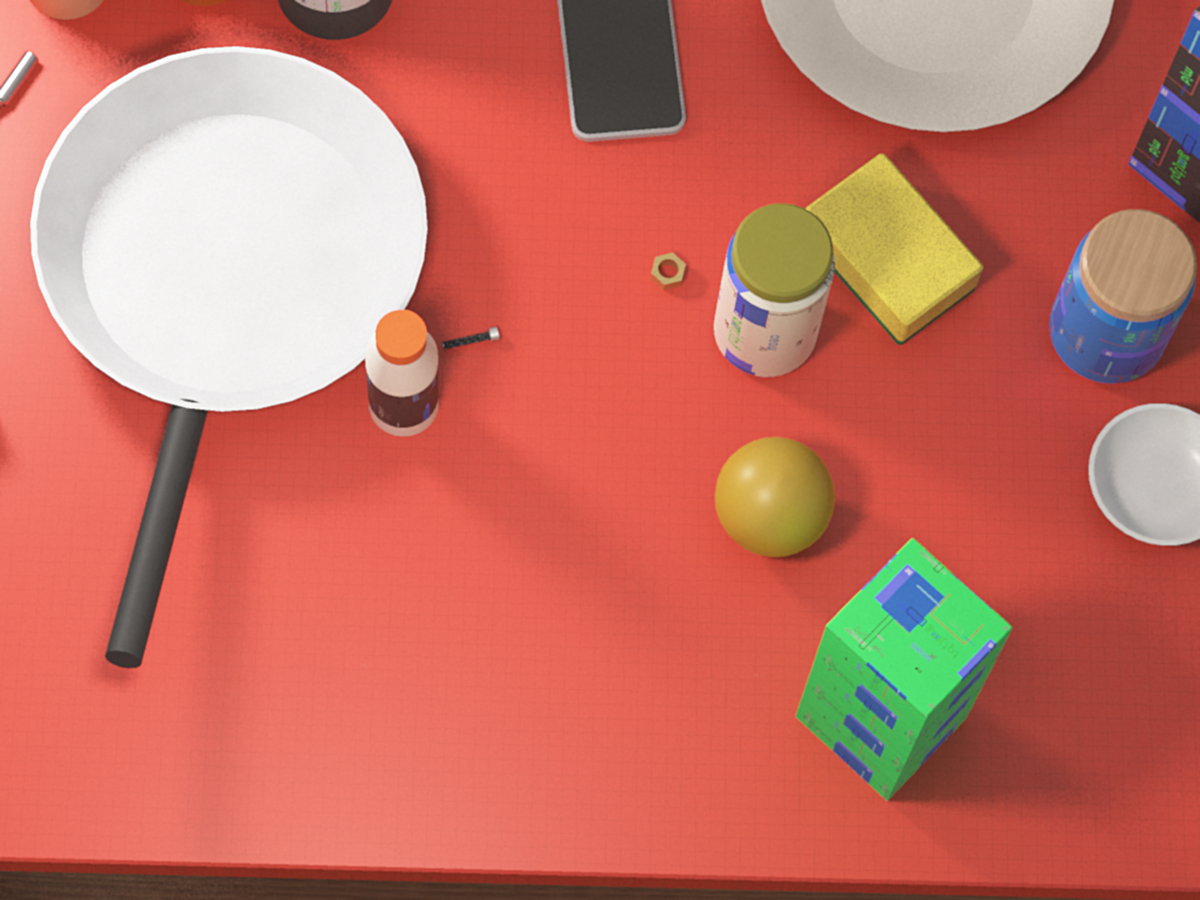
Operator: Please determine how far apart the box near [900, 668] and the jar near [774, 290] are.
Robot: 0.26 metres.
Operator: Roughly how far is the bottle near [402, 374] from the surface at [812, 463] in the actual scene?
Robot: 0.25 metres.
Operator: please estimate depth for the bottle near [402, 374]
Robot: 2.08 metres.
